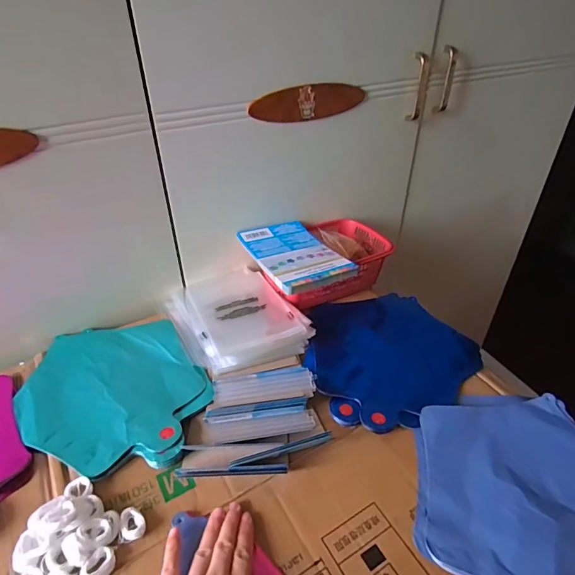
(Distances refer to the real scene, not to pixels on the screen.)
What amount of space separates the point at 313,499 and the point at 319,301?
1.012 ft

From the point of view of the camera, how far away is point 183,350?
578 millimetres

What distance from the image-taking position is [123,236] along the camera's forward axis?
2.333ft

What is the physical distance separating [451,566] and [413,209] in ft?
4.553

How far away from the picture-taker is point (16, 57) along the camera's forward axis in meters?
0.638

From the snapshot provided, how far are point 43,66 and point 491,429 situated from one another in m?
0.830

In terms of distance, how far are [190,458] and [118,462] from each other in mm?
75

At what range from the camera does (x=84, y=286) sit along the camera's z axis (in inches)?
26.93

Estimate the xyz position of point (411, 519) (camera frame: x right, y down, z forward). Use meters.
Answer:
(0.122, 0.229, 0.410)

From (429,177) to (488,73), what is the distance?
1.282 ft

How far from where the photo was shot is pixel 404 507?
41.9cm

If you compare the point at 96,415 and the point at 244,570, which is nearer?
the point at 244,570

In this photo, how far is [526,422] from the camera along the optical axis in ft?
1.621

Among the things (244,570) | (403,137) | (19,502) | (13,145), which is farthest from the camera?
(403,137)

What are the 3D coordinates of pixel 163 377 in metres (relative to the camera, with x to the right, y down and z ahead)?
(-0.161, 0.117, 0.541)

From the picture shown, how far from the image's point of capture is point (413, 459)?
1.506 feet

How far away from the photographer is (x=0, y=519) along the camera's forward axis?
0.413 meters

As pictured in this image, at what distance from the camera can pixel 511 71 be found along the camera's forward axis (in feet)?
3.700

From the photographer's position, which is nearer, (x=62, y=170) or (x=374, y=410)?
(x=374, y=410)

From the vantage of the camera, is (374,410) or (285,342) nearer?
(374,410)

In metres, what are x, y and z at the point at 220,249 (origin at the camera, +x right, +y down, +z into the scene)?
(-0.122, -0.070, 0.762)

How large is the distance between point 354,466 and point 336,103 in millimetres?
527

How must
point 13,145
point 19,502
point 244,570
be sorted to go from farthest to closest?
point 13,145 > point 19,502 > point 244,570
